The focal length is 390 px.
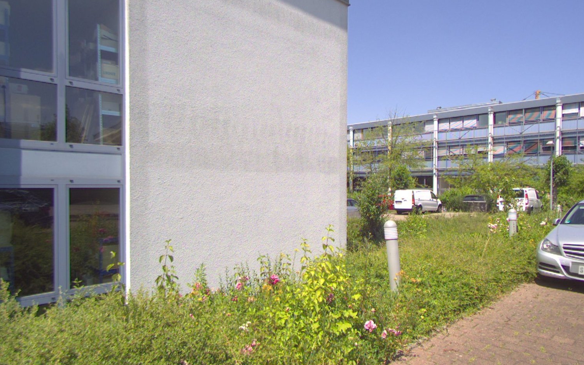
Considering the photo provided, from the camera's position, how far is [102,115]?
689 cm

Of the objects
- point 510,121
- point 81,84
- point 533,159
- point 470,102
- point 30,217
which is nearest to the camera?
point 30,217

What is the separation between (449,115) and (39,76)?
44240mm

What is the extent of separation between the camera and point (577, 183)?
27.5 metres

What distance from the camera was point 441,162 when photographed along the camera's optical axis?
44713mm

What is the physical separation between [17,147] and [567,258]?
843 cm

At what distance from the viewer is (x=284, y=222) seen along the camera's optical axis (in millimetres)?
8785

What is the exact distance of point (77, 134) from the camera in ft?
20.7

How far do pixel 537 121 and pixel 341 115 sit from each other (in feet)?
119

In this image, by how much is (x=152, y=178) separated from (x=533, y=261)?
22.7 feet

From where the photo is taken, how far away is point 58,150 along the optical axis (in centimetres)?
590

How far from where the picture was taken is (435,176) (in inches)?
1759

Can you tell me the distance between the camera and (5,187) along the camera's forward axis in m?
5.48

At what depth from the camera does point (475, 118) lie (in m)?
42.2

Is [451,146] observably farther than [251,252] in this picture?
Yes

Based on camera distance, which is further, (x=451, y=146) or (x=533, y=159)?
(x=451, y=146)

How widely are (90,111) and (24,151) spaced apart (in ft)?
3.93

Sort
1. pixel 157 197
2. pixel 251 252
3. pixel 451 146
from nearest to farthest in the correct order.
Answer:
pixel 157 197, pixel 251 252, pixel 451 146

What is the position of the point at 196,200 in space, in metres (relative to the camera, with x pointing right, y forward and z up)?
(-1.82, 7.31, -0.33)

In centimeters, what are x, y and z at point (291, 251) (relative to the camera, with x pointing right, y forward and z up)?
(0, 897, -154)

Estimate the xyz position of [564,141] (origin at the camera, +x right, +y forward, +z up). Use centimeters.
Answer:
(2547, 3619, 365)

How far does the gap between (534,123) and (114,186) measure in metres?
41.8

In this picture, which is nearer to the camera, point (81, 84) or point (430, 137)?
point (81, 84)
